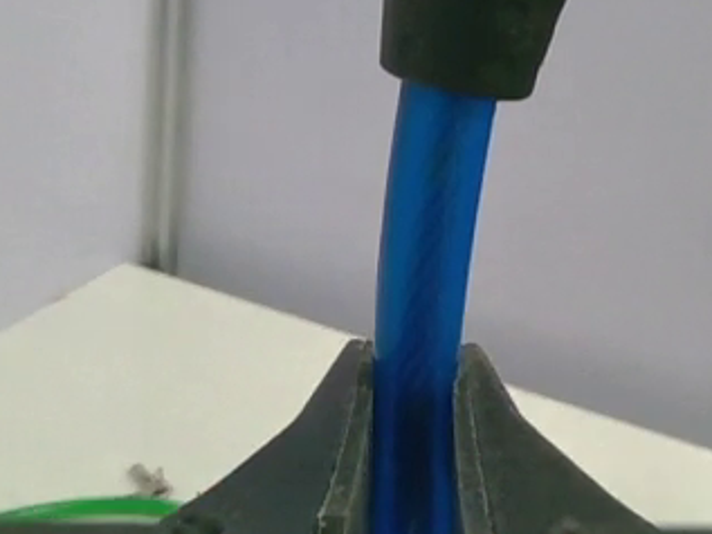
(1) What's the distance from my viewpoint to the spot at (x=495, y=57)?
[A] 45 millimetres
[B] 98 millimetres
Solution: [B]
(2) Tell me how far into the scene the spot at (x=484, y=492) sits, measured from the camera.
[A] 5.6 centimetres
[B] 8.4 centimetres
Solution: [B]
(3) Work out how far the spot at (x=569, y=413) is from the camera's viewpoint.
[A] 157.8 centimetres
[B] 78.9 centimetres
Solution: [B]
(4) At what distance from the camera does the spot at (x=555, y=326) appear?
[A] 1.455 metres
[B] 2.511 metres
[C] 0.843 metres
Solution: [C]
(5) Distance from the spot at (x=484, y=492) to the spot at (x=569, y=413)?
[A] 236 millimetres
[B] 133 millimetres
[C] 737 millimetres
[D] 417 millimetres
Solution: [C]
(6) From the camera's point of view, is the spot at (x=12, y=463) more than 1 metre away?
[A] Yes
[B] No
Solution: [B]
